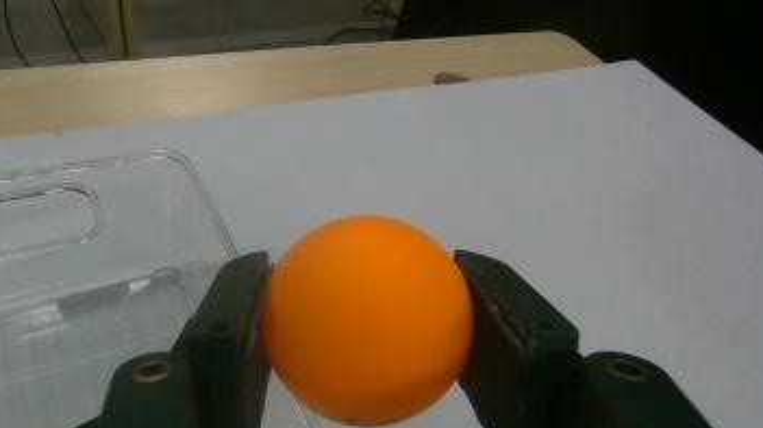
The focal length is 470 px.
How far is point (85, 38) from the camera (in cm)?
146.5
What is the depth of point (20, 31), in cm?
138.3
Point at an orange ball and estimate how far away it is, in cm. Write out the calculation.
Location: (368, 309)
Opposite edges: (292, 246), (442, 395)
Size in the image = sqrt((442 - 292)^2 + (395 - 246)^2) = 211 px
Actual size: about 3.4 cm
Distance from the camera = focal length * actual size / size in the image = 470 * 3.4 / 211 = 7.6 cm
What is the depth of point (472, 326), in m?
0.077
